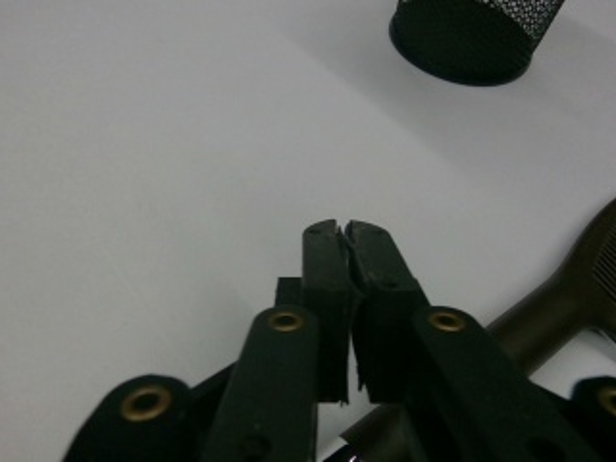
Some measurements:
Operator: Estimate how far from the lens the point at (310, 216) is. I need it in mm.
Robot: Approx. 167 millimeters.
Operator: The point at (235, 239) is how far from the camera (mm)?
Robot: Approx. 158 millimeters.
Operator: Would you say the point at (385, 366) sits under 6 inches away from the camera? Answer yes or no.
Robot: Yes.
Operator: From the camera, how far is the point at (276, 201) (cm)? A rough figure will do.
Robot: Approx. 17 centimeters.
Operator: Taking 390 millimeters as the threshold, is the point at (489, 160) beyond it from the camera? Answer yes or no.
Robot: No.
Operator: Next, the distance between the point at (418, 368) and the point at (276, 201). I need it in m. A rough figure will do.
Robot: Approx. 0.11 meters.
